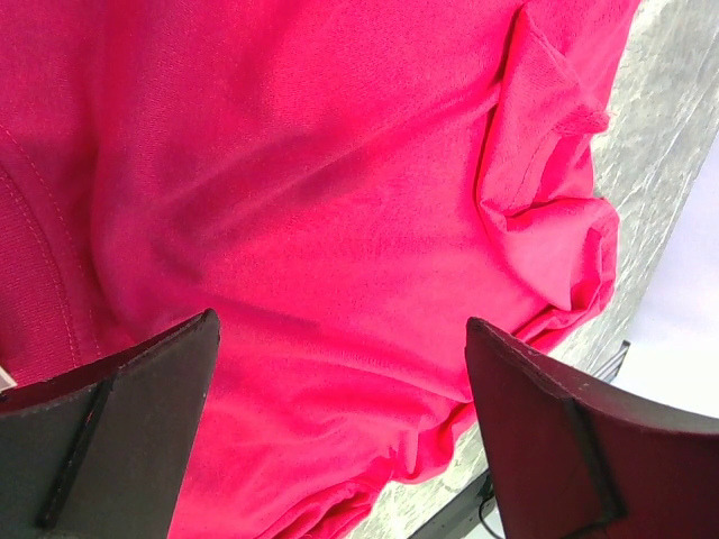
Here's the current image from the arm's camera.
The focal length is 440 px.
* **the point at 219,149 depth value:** 5.7in
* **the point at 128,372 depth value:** 3.6in
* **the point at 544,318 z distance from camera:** 15.4in
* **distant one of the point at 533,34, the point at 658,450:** the point at 533,34
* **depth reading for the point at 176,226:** 5.8in
